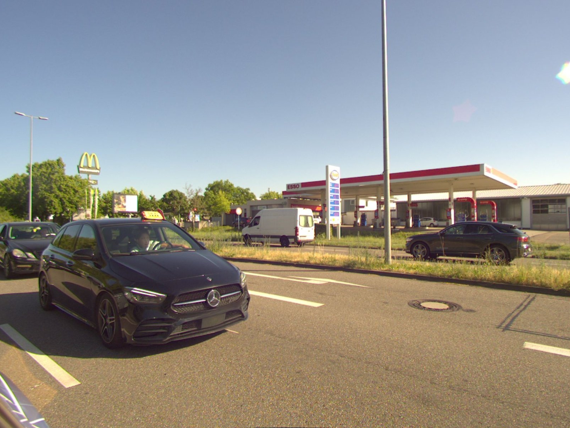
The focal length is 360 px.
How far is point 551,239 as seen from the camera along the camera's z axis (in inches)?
481

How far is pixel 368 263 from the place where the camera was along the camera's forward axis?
10.2m

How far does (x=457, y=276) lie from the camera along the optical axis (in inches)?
317

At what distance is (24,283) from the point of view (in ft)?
28.8

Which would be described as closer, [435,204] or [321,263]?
[321,263]

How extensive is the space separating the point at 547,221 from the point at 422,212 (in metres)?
16.6

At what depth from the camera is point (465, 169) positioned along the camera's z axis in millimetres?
31437

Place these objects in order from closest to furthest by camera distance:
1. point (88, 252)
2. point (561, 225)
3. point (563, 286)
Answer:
1. point (88, 252)
2. point (563, 286)
3. point (561, 225)

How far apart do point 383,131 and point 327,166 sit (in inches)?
841

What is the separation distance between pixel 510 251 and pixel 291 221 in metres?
13.3

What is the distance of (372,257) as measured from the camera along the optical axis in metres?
10.3

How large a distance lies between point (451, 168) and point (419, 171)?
3010mm

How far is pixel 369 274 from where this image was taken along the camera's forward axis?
9.23 metres

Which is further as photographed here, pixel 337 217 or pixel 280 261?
pixel 337 217

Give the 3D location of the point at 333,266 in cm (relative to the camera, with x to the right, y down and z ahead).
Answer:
(138, 147, 1011)

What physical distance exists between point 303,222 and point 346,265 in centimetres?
1277

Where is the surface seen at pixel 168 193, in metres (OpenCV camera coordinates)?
(-23.96, -4.04, 73.45)

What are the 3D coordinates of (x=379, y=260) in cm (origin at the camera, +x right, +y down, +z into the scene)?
(265, 127, 984)

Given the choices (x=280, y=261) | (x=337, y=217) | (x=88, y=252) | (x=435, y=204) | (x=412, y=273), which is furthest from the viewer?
(x=435, y=204)

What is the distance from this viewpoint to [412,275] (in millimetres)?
8632

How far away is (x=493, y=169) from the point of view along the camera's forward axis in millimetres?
33177

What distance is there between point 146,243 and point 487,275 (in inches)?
278

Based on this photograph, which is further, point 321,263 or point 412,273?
point 321,263
